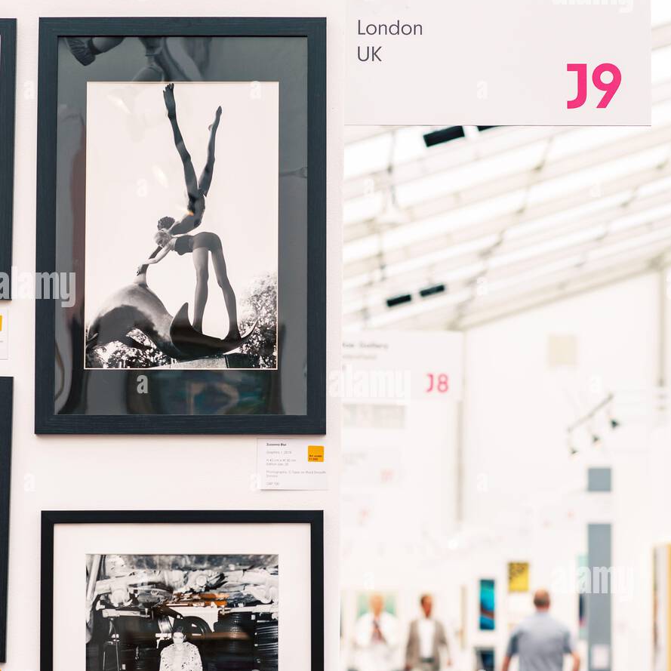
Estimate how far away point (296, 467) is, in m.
2.457
